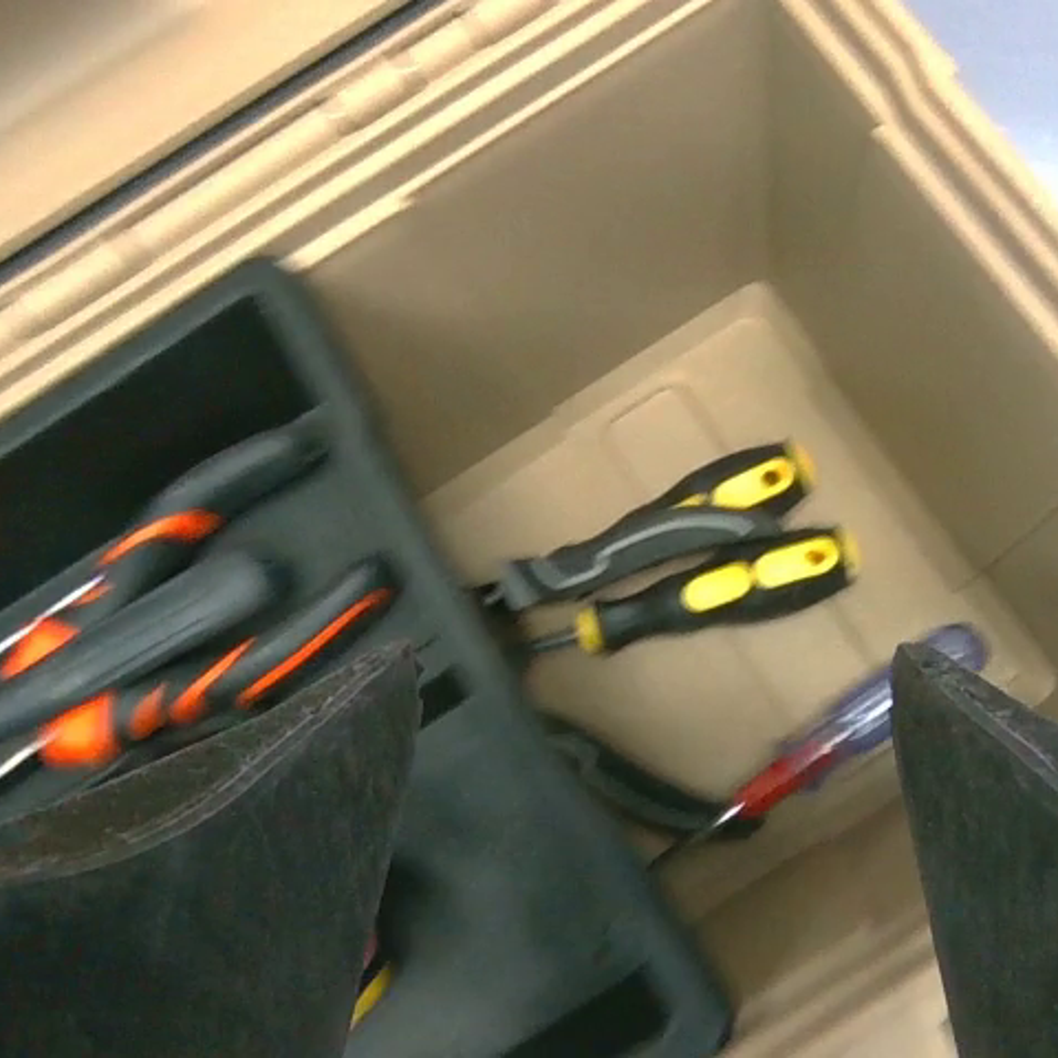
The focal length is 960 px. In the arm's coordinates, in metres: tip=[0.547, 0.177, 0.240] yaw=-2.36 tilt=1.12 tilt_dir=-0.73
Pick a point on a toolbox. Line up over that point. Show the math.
Toolbox: pixel (596, 241)
Where the gripper would land: (724, 729)
Offset right in the image ≈ -0.031 m
Offset up in the image ≈ 0.143 m
Image right, in the arm's axes = (cos(yaw), sin(yaw)) = (cos(-2.36), sin(-2.36)) = (-0.710, -0.704)
Image up, in the arm's axes = (-sin(yaw), cos(yaw)) = (0.704, -0.710)
Move = offset right · image right + offset up · image up = -0.031 · (-0.710, -0.704) + 0.143 · (0.704, -0.710) = (0.123, -0.080) m
Goal = tip + move = (0.547, 0.177) + (0.123, -0.080) = (0.670, 0.097) m
Length of the move = √(0.123² + (-0.080)²) = 0.147 m
Lined up already (within 0.02 m)? 0.147 ≥ 0.02, so no
